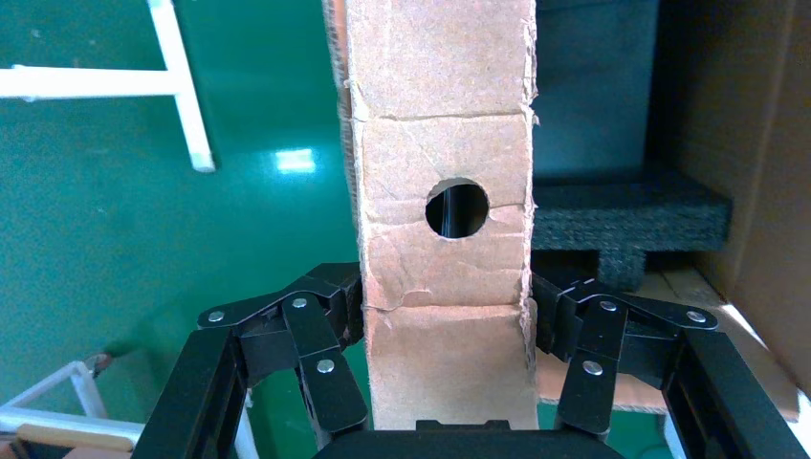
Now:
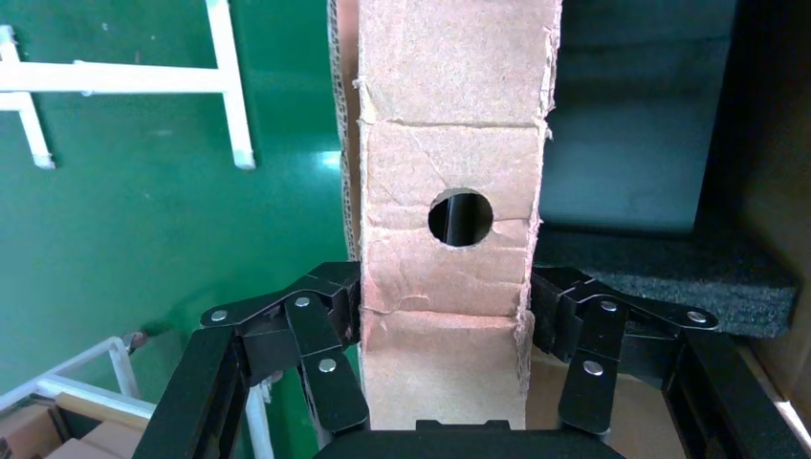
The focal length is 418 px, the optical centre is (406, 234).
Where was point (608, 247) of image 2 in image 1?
[571, 192]
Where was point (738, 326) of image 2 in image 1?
[686, 243]
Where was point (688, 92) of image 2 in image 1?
[627, 47]
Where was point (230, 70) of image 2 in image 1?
[181, 71]
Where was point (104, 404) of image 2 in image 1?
[74, 430]
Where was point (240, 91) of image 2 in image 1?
[193, 92]
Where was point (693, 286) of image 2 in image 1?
[647, 213]
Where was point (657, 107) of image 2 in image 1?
[602, 63]
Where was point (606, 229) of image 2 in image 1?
[568, 179]
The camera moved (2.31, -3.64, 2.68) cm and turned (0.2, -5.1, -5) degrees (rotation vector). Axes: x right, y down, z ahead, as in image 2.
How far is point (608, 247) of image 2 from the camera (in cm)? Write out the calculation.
Same point in image 1: (571, 192)
Lens distortion: small
Corrected for the turn = (571, 192) rotated by (-0.2, 5.1, 5) degrees = (619, 209)
Parallax in y = 209 − 247 = -38 px
Pixels from centre = 209 − 234 = -25 px
Depth = (focal length × move down − pixels from centre × move ahead) ÷ parallax = (418 × (-3.64) − (-25) × 2.68) ÷ (-38) = (-1521.52 − (-67)) ÷ (-38) = -1454.52 ÷ (-38) = 38.3 cm
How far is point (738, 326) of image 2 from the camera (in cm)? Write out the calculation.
Same point in image 1: (686, 243)
Lens distortion: small
Corrected for the turn = (686, 243) rotated by (-0.2, 5.1, 5) degrees = (741, 273)
Parallax in y = 273 − 326 = -53 px
Pixels from centre = 273 − 234 = 39 px
Depth = (focal length × move down − pixels from centre × move ahead) ÷ parallax = (418 × (-3.64) − 39 × 2.68) ÷ (-53) = (-1521.52 − 104.52) ÷ (-53) = -1626.04 ÷ (-53) = 30.7 cm
